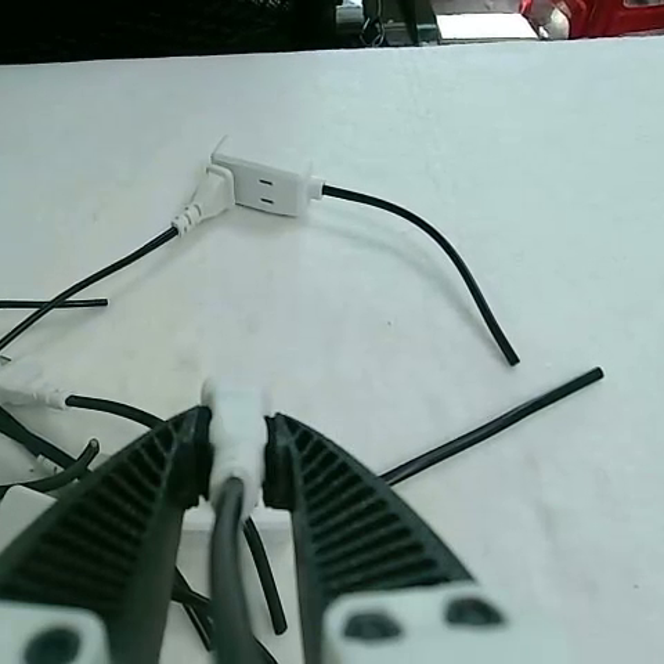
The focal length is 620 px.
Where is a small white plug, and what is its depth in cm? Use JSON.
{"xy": [213, 197], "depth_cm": 28.7}
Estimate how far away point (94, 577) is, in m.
0.085
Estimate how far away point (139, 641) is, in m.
0.083
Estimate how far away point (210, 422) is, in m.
0.135
